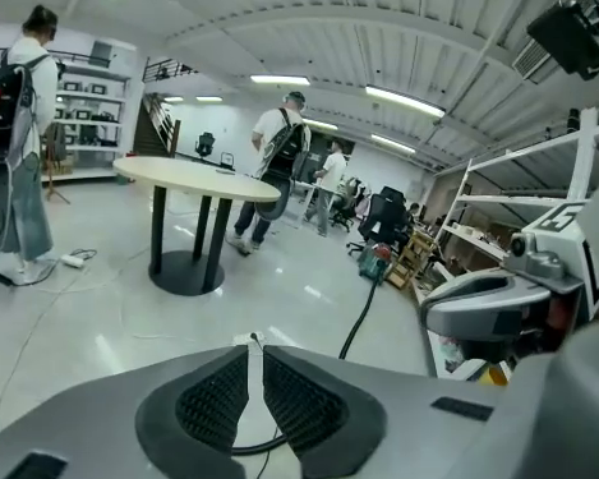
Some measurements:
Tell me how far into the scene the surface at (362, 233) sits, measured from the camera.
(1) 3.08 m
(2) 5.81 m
1
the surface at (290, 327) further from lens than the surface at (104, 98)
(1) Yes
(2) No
2
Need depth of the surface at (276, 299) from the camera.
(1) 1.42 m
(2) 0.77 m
1
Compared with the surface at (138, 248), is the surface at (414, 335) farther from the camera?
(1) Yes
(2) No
1
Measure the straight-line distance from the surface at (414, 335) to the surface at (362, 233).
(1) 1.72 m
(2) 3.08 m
1
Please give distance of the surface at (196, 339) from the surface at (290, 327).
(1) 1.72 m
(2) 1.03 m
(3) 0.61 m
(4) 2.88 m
3
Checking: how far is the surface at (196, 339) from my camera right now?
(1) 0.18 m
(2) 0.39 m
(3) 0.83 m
3
